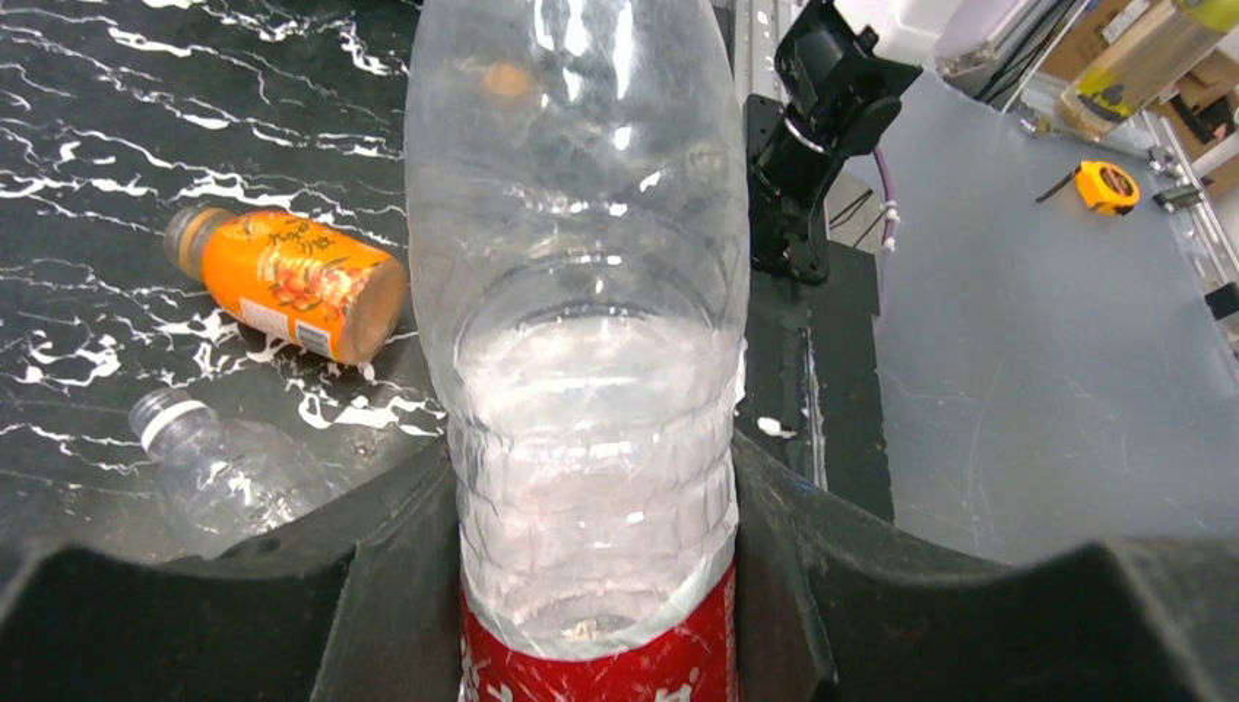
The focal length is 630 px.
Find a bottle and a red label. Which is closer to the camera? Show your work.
Bottle: at (307, 284), depth ≈ 31.1 cm
Red label: at (681, 669), depth ≈ 9.6 cm
Comparison: 9.6 < 31.1
Closer: red label
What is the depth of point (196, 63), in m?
0.438
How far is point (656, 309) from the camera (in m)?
0.090
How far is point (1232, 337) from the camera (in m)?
0.602
